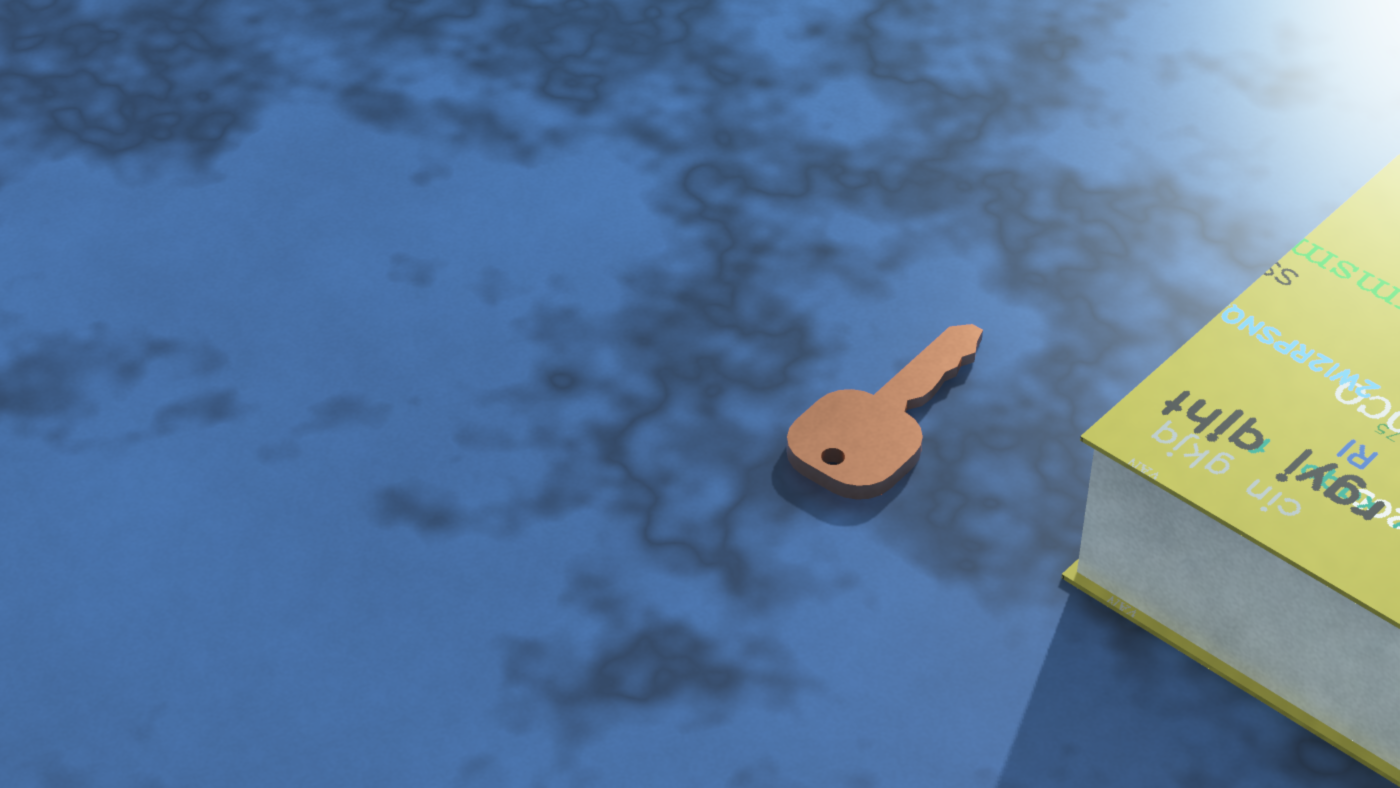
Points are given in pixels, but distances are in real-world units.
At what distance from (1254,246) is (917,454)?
8.4 cm

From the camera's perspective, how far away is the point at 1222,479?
477 mm

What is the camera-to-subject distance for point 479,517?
1.688 feet

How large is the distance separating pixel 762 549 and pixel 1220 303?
101mm

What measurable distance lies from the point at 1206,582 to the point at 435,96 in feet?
0.61

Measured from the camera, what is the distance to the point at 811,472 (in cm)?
52.0

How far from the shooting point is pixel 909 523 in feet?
1.69

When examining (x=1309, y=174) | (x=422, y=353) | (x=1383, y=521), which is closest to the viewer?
(x=1383, y=521)

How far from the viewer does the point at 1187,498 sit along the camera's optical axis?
474mm

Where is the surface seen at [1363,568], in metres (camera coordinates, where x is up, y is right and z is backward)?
(-0.026, 0.098, -0.465)

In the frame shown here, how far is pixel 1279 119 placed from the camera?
590 mm

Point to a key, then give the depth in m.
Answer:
(876,422), 0.526 m

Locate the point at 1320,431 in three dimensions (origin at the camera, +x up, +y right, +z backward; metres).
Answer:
(-0.006, 0.095, -0.485)

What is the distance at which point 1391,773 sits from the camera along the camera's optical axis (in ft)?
1.57

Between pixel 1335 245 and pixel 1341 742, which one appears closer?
pixel 1341 742

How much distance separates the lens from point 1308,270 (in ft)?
1.68

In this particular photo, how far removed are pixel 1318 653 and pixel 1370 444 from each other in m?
0.03
